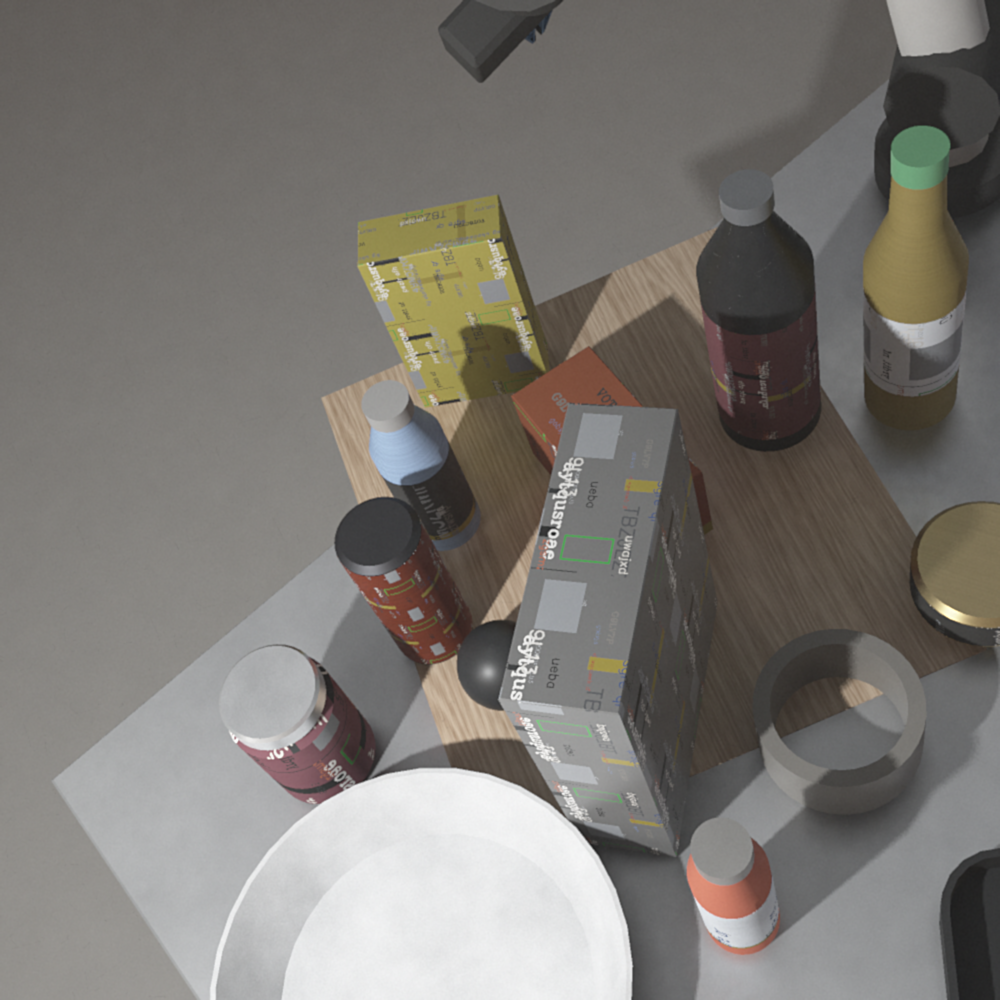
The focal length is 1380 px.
| Euclidean distance the point at [585, 243] to the bottle at [733, 886] | 157.8 centimetres |
| the can at [403, 579] depth (from camera) | 80.6 centimetres |
| the point at [585, 243] observed depth | 214.2 centimetres |
| camera proximity the jar at [296, 723] vs the bottle at [733, 886] | the bottle |
| the point at [421, 585] camera range | 82.1 centimetres |
